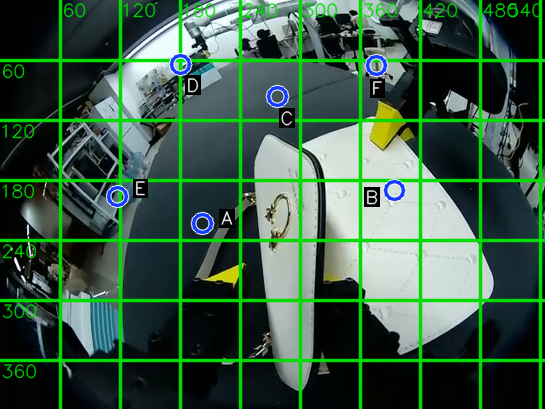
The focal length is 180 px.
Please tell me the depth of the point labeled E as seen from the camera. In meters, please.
Around 2.616 m.

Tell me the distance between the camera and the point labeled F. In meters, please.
Somewhere near 1.738 m.

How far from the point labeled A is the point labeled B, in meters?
I'd say 0.233 m.

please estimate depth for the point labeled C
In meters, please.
It's 0.412 m away.

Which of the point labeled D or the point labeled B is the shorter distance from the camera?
The point labeled B.

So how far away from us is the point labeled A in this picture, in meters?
The depth is 0.241 m.

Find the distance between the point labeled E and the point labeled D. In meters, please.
Approximately 3.681 m.

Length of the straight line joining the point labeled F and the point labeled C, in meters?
Around 2.682 m.

